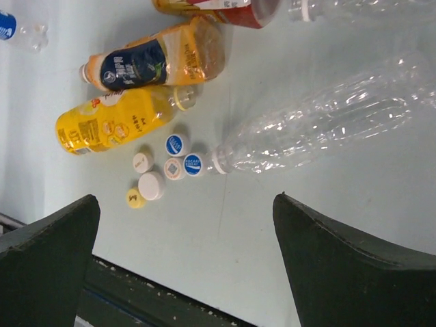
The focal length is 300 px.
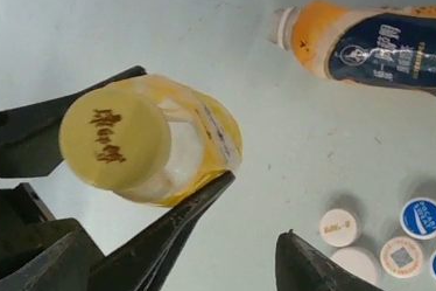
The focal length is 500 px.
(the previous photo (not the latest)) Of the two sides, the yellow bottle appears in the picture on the left.
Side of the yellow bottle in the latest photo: left.
